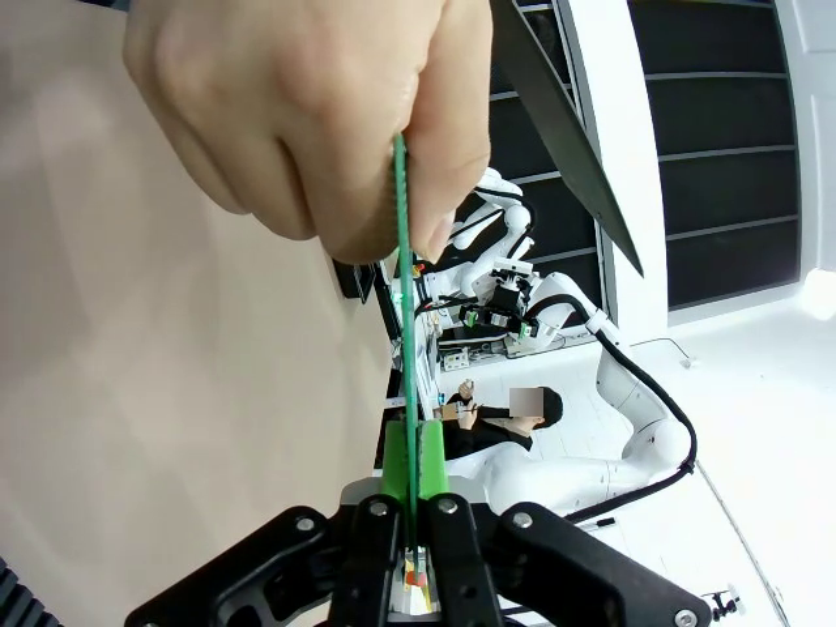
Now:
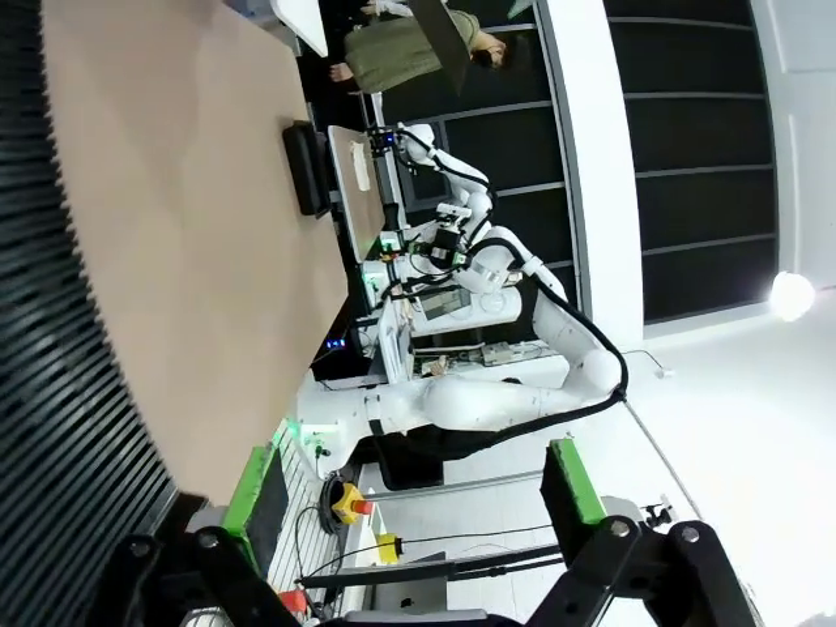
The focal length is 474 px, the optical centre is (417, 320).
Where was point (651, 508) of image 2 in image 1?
[717, 596]
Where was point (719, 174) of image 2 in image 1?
[741, 156]
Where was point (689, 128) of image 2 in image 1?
[711, 110]
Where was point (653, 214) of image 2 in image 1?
[677, 199]
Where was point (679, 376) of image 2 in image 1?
[705, 365]
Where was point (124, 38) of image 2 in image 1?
[66, 191]
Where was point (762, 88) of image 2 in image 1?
[783, 67]
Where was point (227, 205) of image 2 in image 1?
[267, 363]
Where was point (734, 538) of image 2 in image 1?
[763, 539]
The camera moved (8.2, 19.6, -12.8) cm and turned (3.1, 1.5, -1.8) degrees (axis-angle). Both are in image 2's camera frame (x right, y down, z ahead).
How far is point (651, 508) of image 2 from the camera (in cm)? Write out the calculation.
Same point in image 1: (717, 596)
Lens distortion: too large to triangulate
Depth ≈ 71.8 cm
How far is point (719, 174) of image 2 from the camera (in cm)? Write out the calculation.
Same point in image 1: (741, 156)
Lens distortion: too large to triangulate
Depth ≈ 445.0 cm
